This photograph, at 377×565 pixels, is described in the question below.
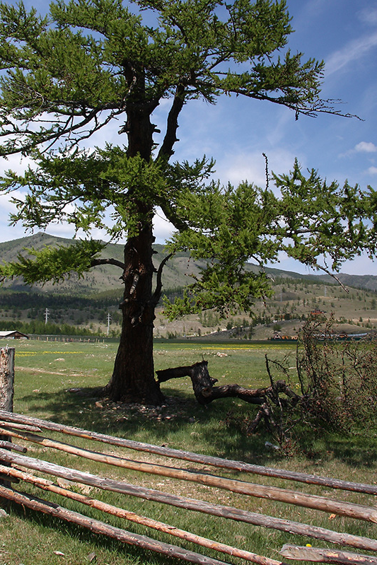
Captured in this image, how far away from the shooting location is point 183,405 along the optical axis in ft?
53.1

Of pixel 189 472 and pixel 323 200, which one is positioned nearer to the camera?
pixel 189 472

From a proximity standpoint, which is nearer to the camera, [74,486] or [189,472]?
[189,472]

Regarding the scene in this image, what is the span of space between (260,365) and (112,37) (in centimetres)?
2305

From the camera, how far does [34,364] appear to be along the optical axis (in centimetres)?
3076

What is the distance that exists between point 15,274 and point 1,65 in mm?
5924

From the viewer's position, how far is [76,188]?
1239 centimetres

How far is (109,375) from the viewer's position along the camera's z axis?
24206mm

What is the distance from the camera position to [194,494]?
8172 millimetres

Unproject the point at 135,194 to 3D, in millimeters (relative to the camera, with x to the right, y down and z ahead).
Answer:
(-1417, -2360, 12234)

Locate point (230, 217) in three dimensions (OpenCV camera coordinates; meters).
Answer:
(0.91, -1.40, 9.79)

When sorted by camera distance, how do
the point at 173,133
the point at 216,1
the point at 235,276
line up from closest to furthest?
the point at 235,276, the point at 216,1, the point at 173,133

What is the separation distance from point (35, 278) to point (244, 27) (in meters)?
8.83

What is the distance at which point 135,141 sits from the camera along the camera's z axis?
1487 cm

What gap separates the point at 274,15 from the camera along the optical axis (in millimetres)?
12054

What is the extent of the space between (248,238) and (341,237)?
2.32m

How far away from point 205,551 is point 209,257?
5.26 meters

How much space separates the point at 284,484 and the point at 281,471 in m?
4.01

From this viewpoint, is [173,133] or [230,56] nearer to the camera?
[230,56]

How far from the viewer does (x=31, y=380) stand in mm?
21551

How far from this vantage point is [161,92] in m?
14.1

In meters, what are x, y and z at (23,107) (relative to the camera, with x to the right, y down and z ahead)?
(-4.27, -4.53, 11.69)

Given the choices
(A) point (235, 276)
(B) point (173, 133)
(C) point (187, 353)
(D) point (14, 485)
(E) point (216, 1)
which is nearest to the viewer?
(D) point (14, 485)
